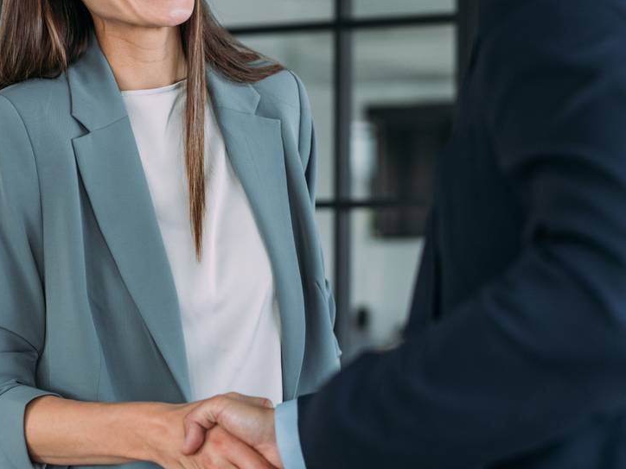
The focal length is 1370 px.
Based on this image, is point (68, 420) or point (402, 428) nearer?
point (402, 428)

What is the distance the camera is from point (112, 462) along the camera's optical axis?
1.44 metres

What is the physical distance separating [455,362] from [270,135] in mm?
760

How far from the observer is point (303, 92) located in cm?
173

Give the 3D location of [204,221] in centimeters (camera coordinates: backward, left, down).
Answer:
(-157, 12, -1)

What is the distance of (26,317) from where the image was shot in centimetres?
149

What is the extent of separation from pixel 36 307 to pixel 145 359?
13cm

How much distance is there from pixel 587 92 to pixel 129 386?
0.78 m

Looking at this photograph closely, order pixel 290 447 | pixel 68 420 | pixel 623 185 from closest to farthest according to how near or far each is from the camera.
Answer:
pixel 623 185
pixel 290 447
pixel 68 420

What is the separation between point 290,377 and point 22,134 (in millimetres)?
402

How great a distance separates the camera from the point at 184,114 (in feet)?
5.29

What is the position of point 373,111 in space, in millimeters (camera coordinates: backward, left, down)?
(-6018, -263, -538)

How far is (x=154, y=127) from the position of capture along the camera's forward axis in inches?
63.3

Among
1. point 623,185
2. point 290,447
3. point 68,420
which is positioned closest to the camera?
point 623,185

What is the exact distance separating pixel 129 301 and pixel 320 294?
0.78 ft

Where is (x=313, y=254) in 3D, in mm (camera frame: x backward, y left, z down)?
(-1617, 0, 23)

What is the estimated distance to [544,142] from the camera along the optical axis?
87 centimetres

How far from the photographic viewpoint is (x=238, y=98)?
164 centimetres

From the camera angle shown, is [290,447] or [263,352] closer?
[290,447]

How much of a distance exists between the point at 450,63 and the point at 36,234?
3.64 m

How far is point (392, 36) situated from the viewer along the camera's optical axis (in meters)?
4.20

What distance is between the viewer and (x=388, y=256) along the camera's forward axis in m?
5.57

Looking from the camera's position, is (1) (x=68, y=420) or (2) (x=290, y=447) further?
(1) (x=68, y=420)
